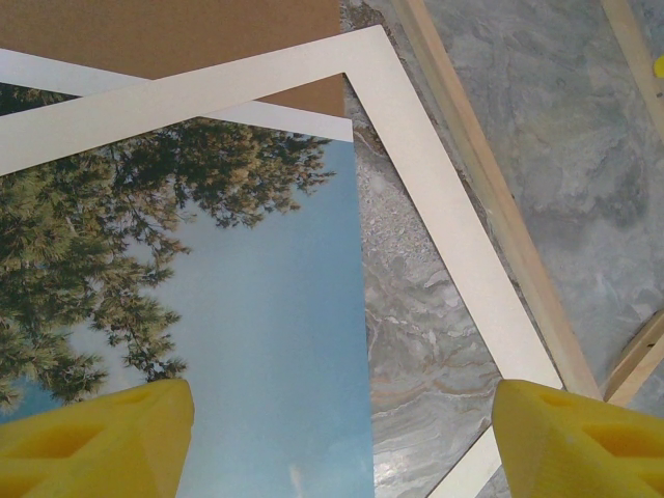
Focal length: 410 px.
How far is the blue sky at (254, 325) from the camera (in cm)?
22.5
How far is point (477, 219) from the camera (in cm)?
30.2
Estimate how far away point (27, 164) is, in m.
0.18
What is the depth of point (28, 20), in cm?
19.1
